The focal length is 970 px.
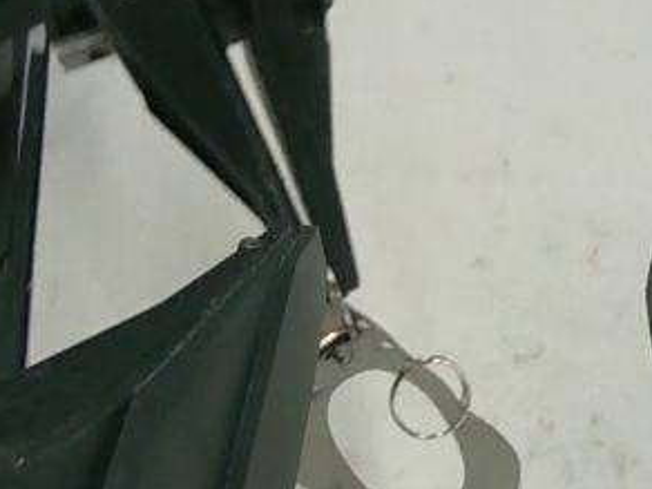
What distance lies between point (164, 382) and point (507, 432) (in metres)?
0.454

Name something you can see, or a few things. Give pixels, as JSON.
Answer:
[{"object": "thin grey oval keyring", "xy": [496, 456]}]

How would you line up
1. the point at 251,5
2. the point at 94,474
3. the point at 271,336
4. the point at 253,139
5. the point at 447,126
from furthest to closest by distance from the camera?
the point at 447,126 → the point at 253,139 → the point at 251,5 → the point at 271,336 → the point at 94,474

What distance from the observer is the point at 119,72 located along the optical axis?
1.905 feet

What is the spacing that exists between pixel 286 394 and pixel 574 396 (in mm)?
440

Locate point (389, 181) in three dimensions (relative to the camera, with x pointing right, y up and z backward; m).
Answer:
(0.039, 0.038, -0.583)

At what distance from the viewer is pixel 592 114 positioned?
64.7 centimetres

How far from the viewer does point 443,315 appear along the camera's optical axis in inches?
21.59

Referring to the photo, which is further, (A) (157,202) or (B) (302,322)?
(A) (157,202)

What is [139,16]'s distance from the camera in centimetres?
20.7

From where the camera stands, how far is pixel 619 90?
2.180ft

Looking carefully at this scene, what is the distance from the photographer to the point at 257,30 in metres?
0.218

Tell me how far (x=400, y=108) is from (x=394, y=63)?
35 mm

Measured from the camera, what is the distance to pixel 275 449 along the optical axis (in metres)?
0.127

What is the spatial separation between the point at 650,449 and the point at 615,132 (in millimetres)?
220

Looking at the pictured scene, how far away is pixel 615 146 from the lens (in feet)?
2.096

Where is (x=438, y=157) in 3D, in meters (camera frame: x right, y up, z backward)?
(0.071, 0.054, -0.601)

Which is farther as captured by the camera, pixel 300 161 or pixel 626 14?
pixel 626 14
